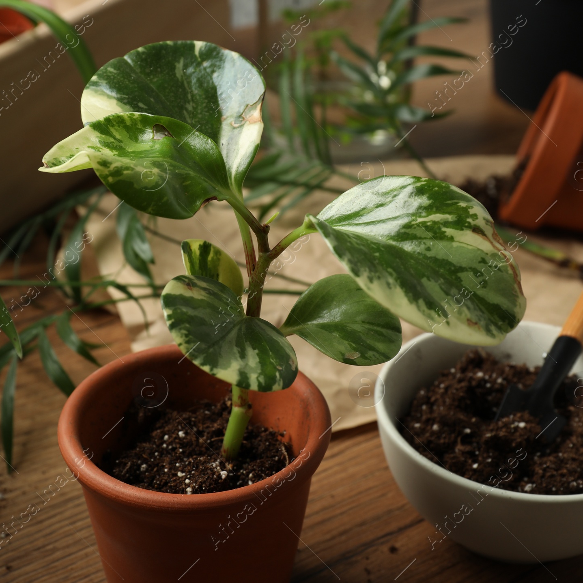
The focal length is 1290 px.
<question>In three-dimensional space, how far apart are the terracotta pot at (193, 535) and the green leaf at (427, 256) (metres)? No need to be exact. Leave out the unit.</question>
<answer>0.14</answer>
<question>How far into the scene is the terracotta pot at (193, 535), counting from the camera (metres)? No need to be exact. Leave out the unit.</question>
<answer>0.49</answer>
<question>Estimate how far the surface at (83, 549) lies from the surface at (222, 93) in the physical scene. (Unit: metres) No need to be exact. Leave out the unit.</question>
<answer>0.23</answer>
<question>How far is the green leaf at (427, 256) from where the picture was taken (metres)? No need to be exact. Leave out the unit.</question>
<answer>0.44</answer>
